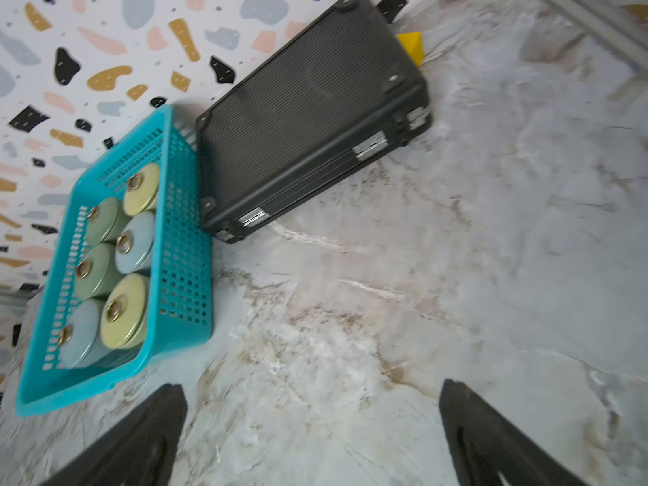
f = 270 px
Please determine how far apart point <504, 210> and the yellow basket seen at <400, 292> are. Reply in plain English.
I can't find the yellow basket in this picture.

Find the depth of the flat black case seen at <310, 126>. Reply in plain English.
From the lens, the flat black case seen at <310, 126> is about 301 millimetres away.

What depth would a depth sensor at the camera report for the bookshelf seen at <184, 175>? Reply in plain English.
This image doesn't seem to have a bookshelf in it.

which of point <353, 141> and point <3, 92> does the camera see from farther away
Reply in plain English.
Of point <353, 141> and point <3, 92>, the more distant from the viewpoint is point <3, 92>.

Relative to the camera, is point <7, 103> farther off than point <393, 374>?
yes

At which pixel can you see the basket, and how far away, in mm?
<183, 252>, 334 millimetres

